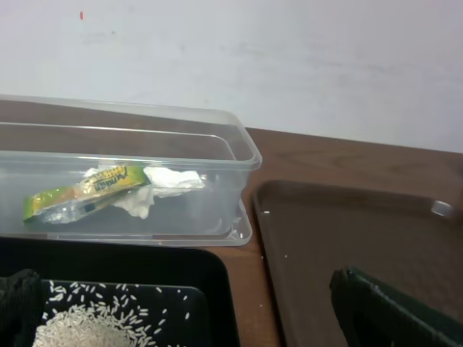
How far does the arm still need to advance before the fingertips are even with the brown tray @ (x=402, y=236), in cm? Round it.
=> About 24cm.
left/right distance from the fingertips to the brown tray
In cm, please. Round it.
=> Right: 27cm.
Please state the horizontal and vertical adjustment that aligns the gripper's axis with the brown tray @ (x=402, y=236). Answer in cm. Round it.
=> Right: 27cm, down: 17cm.
